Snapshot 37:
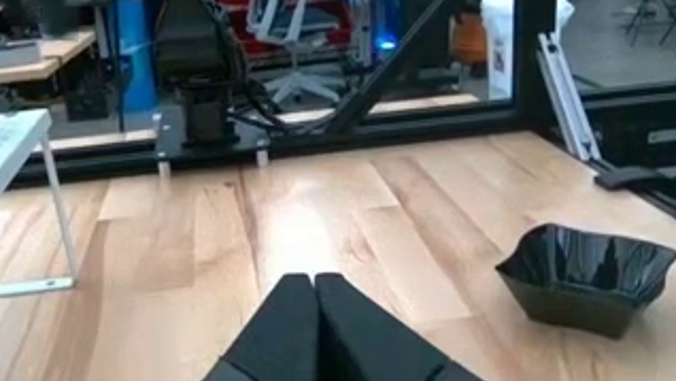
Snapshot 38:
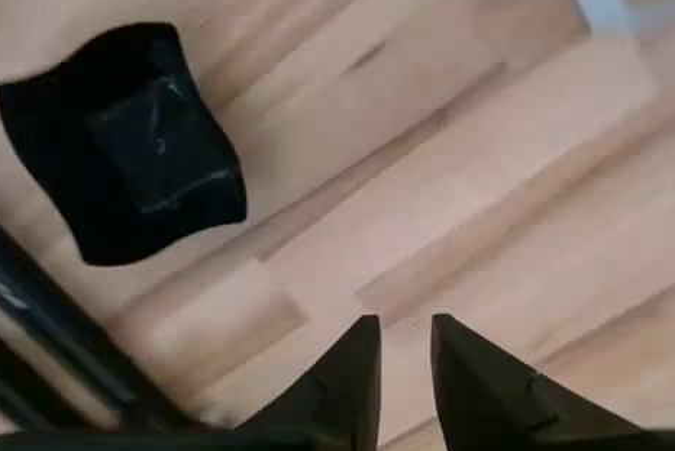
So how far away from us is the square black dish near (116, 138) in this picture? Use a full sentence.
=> The depth at the square black dish near (116, 138) is 0.21 m.
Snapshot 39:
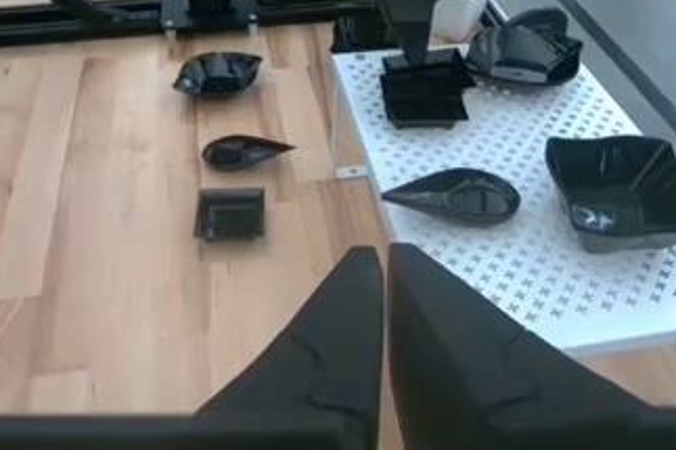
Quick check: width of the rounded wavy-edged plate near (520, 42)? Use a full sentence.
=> Measured across, the rounded wavy-edged plate near (520, 42) comes to 0.09 m.
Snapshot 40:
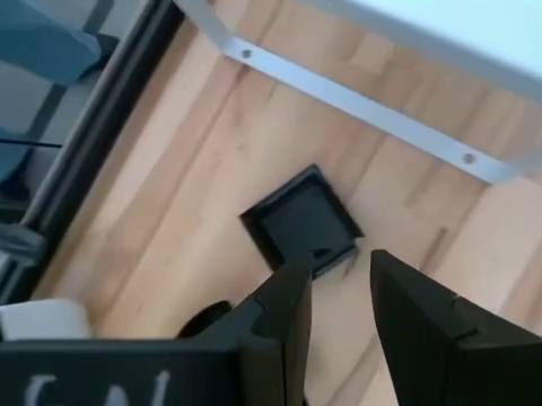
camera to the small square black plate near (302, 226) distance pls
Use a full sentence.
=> The small square black plate near (302, 226) lies at roughly 0.24 m from the camera.
